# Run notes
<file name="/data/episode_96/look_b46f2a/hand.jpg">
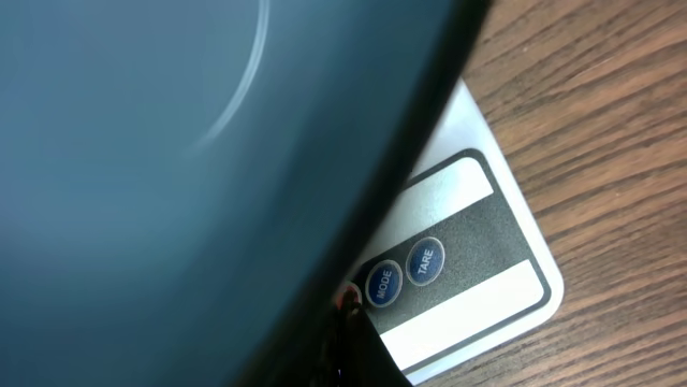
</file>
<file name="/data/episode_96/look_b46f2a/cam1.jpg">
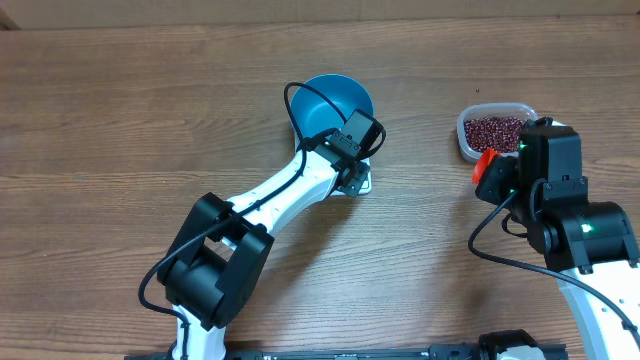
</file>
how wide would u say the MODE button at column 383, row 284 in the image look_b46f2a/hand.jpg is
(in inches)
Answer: 0.4 inches
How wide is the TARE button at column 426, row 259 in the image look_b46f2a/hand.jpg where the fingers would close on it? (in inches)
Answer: 0.6 inches
